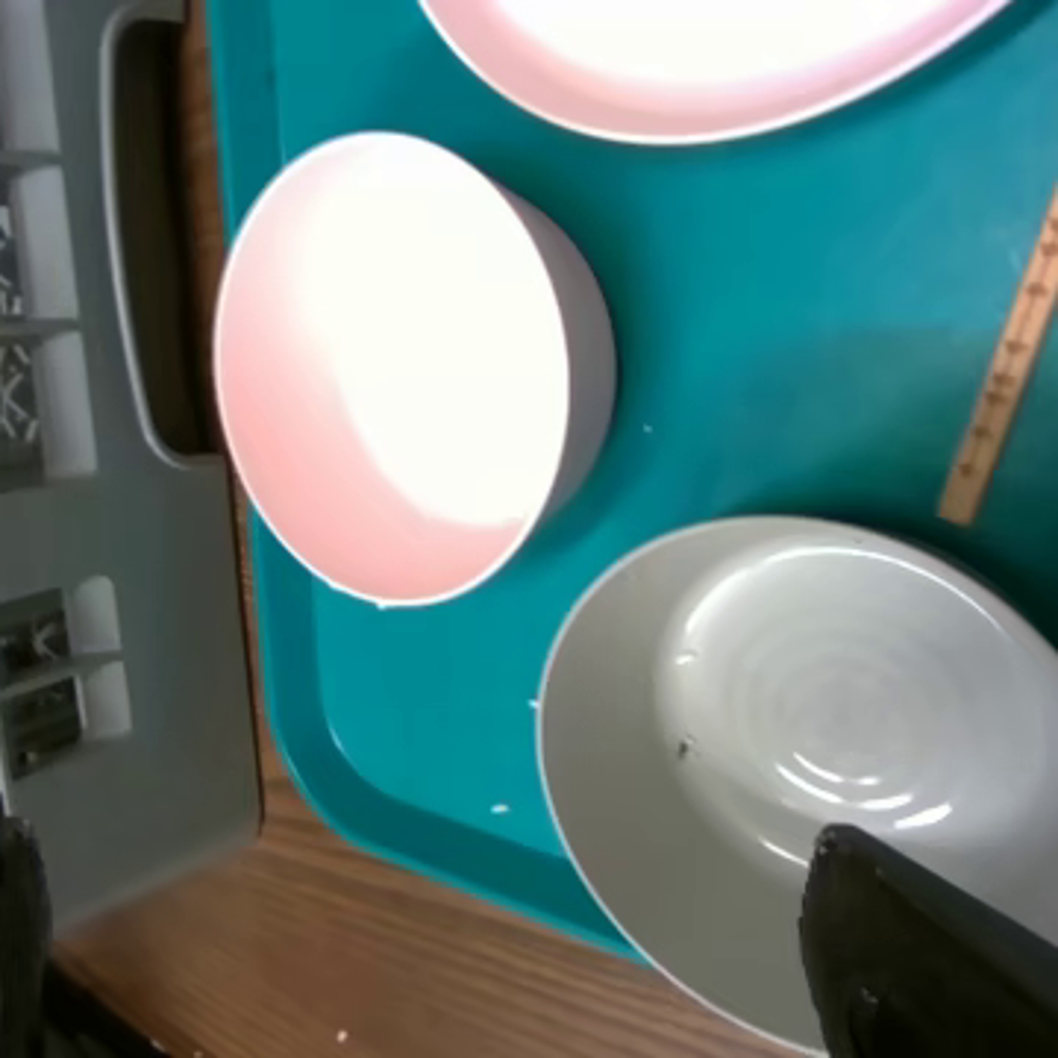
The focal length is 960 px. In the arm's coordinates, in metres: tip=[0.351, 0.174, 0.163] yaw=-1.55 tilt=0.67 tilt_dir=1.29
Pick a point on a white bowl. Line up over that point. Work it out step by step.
White bowl: pixel (803, 686)
Where the gripper would land: (843, 546)
Error right in the picture ≈ -0.007 m
Error up in the picture ≈ -0.039 m
Picture right, in the arm's axes = (cos(yaw), sin(yaw)) = (cos(-1.55), sin(-1.55)) = (0.021, -1.000)
Picture up, in the arm's axes = (-sin(yaw), cos(yaw)) = (1.000, 0.021)
Move = error right × picture right + error up × picture up = -0.007 × (0.021, -1.000) + (-0.039) × (1.000, 0.021) = (-0.039, 0.006) m
Target = tip + move = (0.351, 0.174) + (-0.039, 0.006) = (0.312, 0.180) m
Distance to move = √((-0.039)² + 0.006²) = 0.039 m
Lined up already (within 0.02 m)? 0.039 ≥ 0.02, so no
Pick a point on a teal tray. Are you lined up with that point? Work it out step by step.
Teal tray: pixel (803, 251)
Where the gripper would land: (843, 546)
Error right in the picture ≈ -0.018 m
Error up in the picture ≈ 0.065 m
Picture right, in the arm's axes = (cos(yaw), sin(yaw)) = (cos(-1.55), sin(-1.55)) = (0.021, -1.000)
Picture up, in the arm's axes = (-sin(yaw), cos(yaw)) = (1.000, 0.021)
Move = error right × picture right + error up × picture up = -0.018 × (0.021, -1.000) + 0.065 × (1.000, 0.021) = (0.065, 0.019) m
Target = tip + move = (0.351, 0.174) + (0.065, 0.019) = (0.416, 0.193) m
Distance to move = √(0.065² + 0.019²) = 0.068 m
Lined up (within 0.02 m)? 0.068 ≥ 0.02, so no
